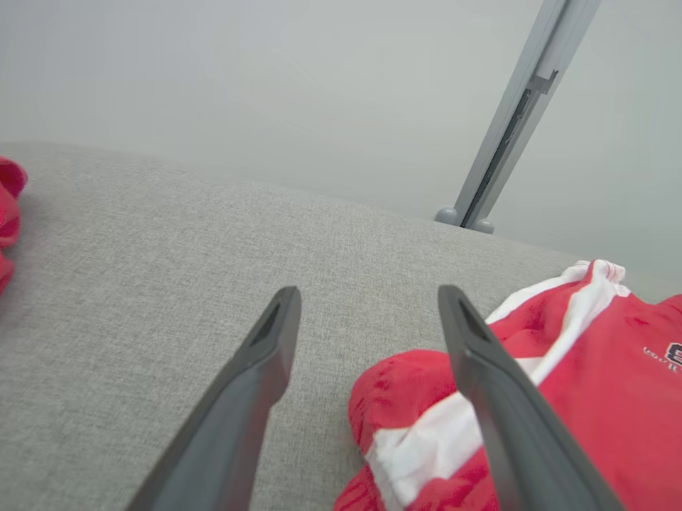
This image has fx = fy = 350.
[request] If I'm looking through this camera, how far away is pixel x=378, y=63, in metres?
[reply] 0.538 metres.
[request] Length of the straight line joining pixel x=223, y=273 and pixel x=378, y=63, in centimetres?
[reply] 46.2 centimetres.
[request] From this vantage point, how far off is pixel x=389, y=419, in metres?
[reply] 0.114 metres.
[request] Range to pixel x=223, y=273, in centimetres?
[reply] 21.5 centimetres.
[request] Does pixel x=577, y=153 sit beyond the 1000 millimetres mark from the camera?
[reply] No.
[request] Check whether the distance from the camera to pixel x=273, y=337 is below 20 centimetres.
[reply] Yes.
